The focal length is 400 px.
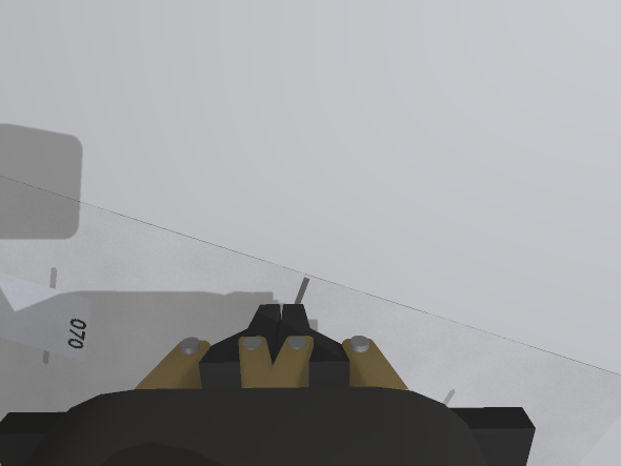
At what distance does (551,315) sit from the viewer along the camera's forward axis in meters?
0.135

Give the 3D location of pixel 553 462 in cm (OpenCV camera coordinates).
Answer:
(9.7, 9.2, 16.0)

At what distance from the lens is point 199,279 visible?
0.136 meters

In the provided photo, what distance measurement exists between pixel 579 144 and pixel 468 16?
4.8cm

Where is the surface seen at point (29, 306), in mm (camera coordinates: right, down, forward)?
(-100, 26, 144)

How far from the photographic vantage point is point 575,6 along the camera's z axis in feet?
0.330

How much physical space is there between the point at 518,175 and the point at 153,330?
0.431ft

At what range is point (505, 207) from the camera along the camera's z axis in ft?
0.398

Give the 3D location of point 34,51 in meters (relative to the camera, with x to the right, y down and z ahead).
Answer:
(-0.076, -0.050, 0.111)

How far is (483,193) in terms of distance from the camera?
120 mm

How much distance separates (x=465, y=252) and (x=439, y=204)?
0.062 feet

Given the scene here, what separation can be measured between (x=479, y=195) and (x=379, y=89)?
0.043 metres

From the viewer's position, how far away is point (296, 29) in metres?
0.106

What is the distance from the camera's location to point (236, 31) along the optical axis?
0.107 m

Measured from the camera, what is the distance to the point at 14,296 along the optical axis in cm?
14.2

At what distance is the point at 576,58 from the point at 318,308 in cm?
10.4

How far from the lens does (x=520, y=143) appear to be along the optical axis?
114mm

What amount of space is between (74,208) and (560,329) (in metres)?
0.166
